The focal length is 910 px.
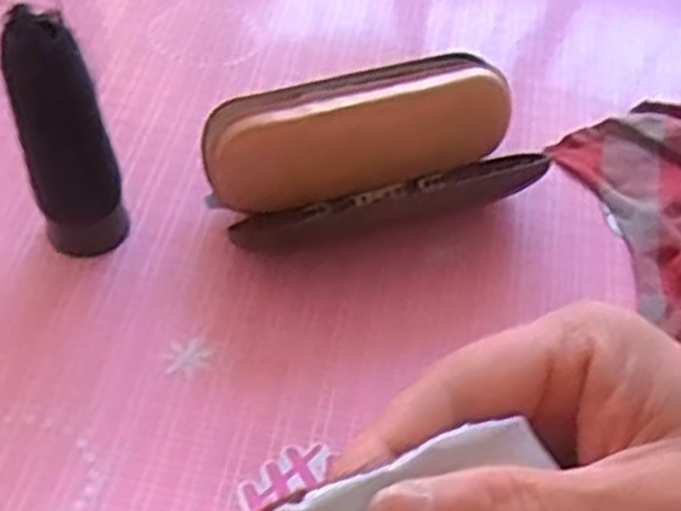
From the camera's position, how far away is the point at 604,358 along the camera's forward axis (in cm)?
18.9

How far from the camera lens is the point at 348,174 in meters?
0.433

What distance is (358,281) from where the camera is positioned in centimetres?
43.6

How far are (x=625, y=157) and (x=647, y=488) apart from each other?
355mm

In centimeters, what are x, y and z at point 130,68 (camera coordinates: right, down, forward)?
(-11.8, -10.5, 51.7)

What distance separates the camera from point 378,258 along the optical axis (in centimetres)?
44.3

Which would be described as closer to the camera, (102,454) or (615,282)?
(102,454)

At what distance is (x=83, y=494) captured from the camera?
36.2 cm

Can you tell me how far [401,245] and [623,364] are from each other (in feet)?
0.855

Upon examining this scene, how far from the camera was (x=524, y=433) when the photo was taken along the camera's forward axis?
187 millimetres

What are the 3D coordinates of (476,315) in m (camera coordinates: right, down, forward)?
(0.063, 0.028, 0.426)

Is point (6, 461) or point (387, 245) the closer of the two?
point (6, 461)

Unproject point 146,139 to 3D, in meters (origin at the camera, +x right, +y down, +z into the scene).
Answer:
(-0.102, -0.061, 0.482)

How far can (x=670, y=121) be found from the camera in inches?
19.99

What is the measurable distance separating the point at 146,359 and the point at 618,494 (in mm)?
273

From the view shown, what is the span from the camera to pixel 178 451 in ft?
1.232

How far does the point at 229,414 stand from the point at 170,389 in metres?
0.028

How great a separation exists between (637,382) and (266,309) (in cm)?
25.5

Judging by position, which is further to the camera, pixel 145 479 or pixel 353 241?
pixel 353 241

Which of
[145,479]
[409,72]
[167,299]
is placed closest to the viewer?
[145,479]

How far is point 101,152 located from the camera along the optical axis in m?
0.394

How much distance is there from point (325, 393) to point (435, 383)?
0.214 m

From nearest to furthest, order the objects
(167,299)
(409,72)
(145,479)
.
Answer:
(145,479) → (167,299) → (409,72)
